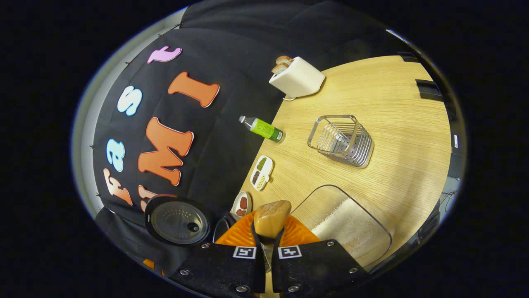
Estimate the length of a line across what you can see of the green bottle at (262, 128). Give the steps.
Physical span ~ 19.6 cm
Endpoints: (239, 117), (282, 138)
Apparent span = sqrt((282 - 239)**2 + (138 - 117)**2) = 48 px
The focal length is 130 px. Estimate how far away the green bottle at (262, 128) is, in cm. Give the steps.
Depth = focal length * physical span / apparent span = 130 * 19.6 / 48 = 53.1 cm
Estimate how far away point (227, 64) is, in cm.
58.3
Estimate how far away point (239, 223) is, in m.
0.105
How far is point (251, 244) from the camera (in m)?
0.074
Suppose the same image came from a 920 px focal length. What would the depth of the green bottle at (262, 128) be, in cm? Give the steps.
Depth = focal length * physical span / apparent span = 920 * 19.6 / 48 = 375.7 cm
